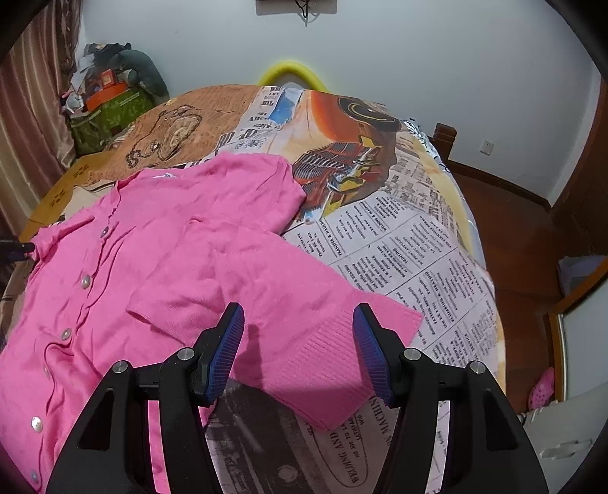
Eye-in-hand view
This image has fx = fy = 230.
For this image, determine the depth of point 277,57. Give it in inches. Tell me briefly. Roughly 37.2 inches.
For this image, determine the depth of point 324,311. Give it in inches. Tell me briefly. Roughly 5.4 inches.
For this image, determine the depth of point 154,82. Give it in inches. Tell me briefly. Roughly 39.7 inches.
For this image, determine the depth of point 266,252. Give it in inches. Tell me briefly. Roughly 6.6 inches.
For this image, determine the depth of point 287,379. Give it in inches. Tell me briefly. Roughly 4.7 inches.
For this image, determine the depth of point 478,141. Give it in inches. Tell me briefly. Roughly 40.1 inches.
